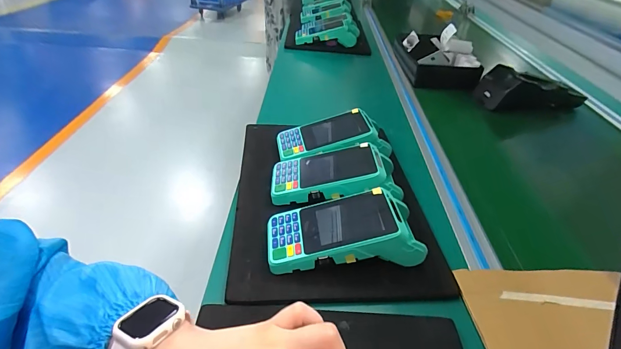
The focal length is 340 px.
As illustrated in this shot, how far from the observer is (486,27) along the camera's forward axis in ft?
5.018

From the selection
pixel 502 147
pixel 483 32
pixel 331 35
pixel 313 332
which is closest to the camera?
pixel 313 332

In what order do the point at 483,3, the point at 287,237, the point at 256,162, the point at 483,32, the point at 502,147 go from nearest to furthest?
the point at 287,237 < the point at 256,162 < the point at 502,147 < the point at 483,3 < the point at 483,32

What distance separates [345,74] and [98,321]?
0.926 m

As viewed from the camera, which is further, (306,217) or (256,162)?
(256,162)

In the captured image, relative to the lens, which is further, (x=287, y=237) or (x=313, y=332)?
(x=287, y=237)

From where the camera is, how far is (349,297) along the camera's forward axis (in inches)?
14.15

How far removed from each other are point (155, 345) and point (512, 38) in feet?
5.739

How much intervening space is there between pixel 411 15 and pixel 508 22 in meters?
0.747

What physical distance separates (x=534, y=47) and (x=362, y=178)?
1.457 metres

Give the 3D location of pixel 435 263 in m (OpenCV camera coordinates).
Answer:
(0.143, 0.102, 0.388)

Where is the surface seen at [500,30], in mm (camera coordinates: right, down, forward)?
(837, -634, 1496)

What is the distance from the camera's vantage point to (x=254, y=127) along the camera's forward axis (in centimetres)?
61.5

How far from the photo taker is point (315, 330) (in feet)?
0.741

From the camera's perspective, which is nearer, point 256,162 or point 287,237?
point 287,237

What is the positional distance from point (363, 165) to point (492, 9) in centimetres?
134.1

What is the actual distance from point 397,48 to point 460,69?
314 millimetres

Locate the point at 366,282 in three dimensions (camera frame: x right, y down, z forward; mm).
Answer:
(61, 118, 369)

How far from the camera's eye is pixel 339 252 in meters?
0.355

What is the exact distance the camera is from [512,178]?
0.838 metres

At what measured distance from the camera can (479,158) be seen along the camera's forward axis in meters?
0.837

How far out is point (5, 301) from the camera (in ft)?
0.820

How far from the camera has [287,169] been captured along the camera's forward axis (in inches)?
19.00
